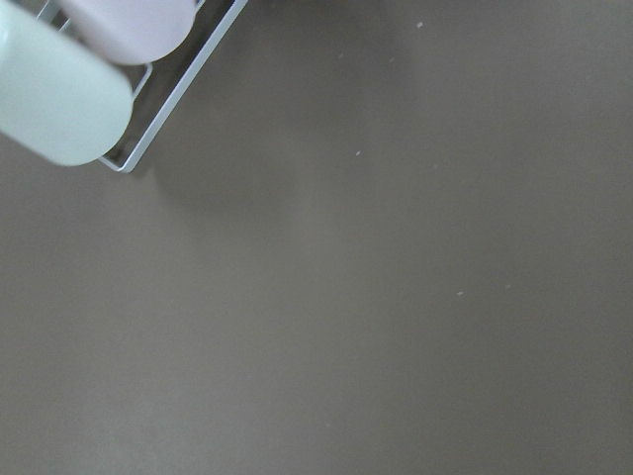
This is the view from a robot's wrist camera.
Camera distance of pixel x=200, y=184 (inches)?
Its depth is about 14.7 inches.

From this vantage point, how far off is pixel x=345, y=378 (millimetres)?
Pixel x=345, y=378 sits about 366 millimetres away.

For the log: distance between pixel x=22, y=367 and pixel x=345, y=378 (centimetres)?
My estimate is 27.7 centimetres.

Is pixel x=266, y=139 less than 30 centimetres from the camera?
no

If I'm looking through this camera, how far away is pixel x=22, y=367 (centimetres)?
Estimated at 39.3 centimetres.

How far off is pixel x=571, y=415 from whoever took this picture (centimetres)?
Approximately 35.0 centimetres.

